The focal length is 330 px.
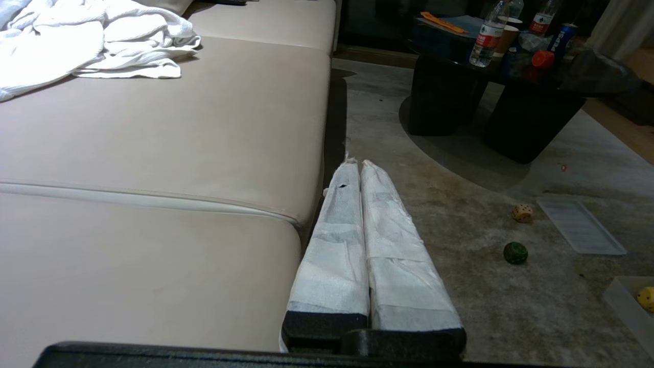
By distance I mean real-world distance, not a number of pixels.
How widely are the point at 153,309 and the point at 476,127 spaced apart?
5.642 feet

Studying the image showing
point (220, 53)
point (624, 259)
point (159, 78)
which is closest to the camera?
point (159, 78)

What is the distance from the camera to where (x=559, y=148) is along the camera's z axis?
5.455ft

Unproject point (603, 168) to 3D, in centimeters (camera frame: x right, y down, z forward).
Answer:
(131.4, -11.9, 157.4)

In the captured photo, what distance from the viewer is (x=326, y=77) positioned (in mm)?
865

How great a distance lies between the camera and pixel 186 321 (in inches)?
12.87

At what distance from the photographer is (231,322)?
1.092 feet

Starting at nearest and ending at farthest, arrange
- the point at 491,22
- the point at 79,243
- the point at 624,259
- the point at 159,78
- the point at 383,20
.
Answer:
the point at 79,243 < the point at 159,78 < the point at 491,22 < the point at 624,259 < the point at 383,20

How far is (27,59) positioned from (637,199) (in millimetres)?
2080

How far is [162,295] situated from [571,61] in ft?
5.210

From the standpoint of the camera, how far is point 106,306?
0.328 m

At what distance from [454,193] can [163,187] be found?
1.067m

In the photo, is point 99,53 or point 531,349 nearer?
point 99,53

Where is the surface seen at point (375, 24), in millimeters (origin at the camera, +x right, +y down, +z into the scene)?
(346, -1264, 2460)

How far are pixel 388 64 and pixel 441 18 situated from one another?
0.795 metres

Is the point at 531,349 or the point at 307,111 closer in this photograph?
the point at 307,111

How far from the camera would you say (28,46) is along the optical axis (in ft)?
2.252

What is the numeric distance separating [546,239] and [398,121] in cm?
84.6

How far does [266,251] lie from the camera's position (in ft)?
1.328

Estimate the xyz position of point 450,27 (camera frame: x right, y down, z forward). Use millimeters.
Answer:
(533, -729, 1441)

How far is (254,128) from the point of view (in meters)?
0.605

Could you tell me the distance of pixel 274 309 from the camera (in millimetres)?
352
